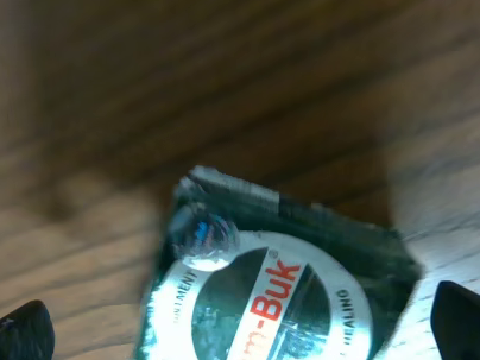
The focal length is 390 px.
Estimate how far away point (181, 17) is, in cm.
10.6
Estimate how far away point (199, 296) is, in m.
0.097
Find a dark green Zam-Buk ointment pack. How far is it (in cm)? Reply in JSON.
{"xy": [284, 283], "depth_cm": 9.4}
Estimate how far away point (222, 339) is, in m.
0.098
